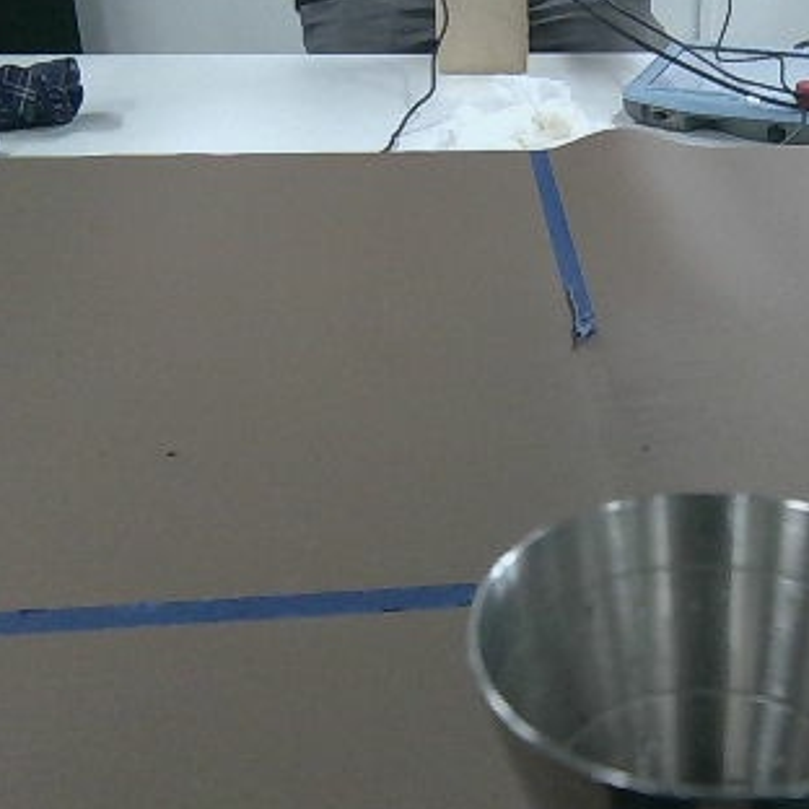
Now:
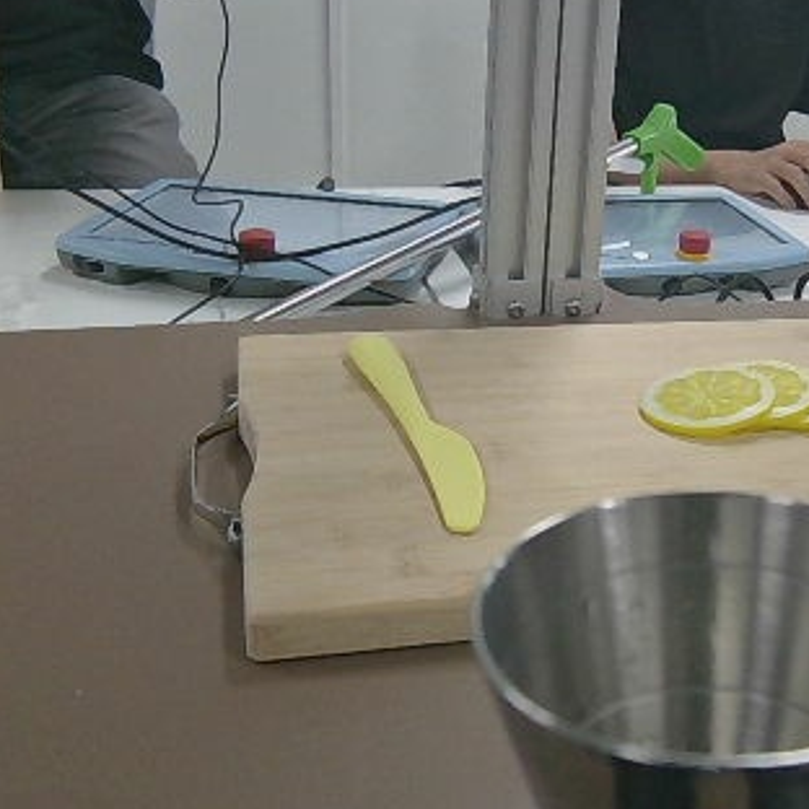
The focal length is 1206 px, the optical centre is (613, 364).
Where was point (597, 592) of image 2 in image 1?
moved
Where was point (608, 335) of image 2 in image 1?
out of view
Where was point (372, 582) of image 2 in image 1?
out of view
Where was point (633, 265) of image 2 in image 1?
out of view
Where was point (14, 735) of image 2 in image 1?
out of view
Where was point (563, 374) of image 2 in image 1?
out of view
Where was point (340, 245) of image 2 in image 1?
out of view
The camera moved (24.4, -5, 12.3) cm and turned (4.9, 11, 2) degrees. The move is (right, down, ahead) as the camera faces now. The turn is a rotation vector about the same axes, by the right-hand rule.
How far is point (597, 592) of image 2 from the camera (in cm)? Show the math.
Same point in image 1: it moved, so can't triangulate
Estimated depth ≈ 16.3 cm
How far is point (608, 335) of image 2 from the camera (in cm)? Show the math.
Same point in image 1: out of view, so can't triangulate
Estimated depth ≈ 60.3 cm
